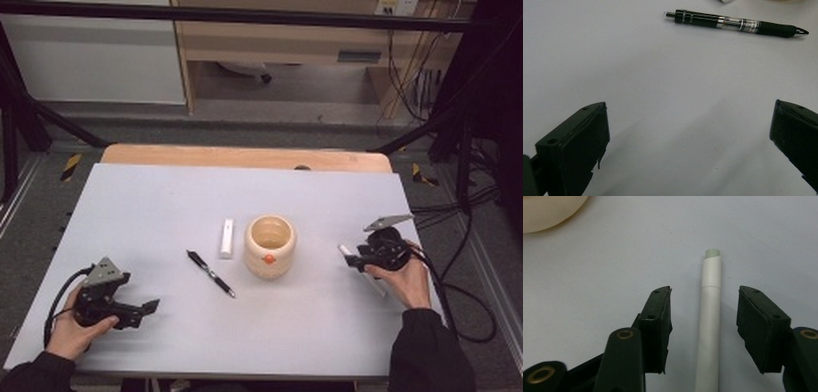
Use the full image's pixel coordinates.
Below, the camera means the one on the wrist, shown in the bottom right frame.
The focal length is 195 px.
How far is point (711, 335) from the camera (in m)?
0.12
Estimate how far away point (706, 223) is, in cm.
15.3
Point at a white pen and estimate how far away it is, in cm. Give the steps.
Location: (709, 329)
Endpoints: (699, 322), (720, 322)
Apparent span = 720 - 699 = 21 px
Physical span ≈ 1.3 cm
Distance from the camera = focal length * physical span / apparent span = 195 * 1.3 / 21 = 12.1 cm
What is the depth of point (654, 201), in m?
0.16
